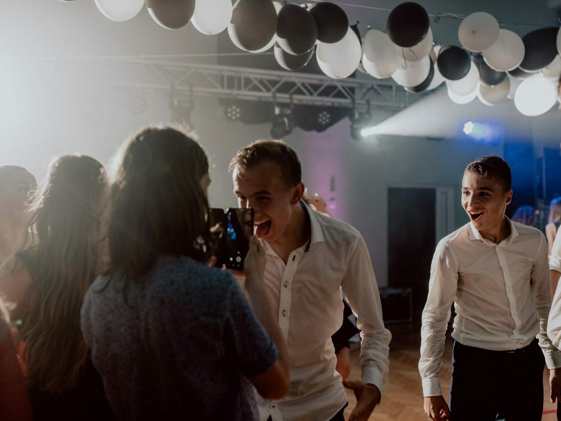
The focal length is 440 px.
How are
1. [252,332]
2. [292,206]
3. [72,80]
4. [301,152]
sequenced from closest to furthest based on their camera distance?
[252,332]
[292,206]
[72,80]
[301,152]

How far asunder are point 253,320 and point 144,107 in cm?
677

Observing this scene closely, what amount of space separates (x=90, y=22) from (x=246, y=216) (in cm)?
633

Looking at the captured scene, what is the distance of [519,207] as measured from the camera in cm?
862

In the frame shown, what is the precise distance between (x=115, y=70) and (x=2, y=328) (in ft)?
23.3

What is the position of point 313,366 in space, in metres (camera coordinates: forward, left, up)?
(1.60, -0.12, -0.57)

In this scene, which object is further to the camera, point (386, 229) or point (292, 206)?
point (386, 229)

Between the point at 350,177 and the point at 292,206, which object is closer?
the point at 292,206

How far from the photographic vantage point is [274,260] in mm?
1670

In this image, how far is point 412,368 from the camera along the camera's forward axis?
17.9 ft

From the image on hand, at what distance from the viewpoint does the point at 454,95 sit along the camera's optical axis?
15.8 ft

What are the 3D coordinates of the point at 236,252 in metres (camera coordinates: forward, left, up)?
(1.16, 0.12, -0.11)

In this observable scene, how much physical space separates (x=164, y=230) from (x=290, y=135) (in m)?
7.80

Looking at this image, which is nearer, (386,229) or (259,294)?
(259,294)

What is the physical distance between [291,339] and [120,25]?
6.28 meters

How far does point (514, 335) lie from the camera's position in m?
2.22

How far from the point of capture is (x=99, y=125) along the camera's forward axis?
747 centimetres

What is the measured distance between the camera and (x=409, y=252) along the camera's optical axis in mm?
9045

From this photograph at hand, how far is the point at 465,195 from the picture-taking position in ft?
7.93

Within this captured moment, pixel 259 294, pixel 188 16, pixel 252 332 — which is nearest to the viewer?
pixel 252 332

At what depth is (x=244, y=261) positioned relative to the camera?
1.14m

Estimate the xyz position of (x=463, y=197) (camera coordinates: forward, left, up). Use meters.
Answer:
(2.41, -1.02, 0.07)

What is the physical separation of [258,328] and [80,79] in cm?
698
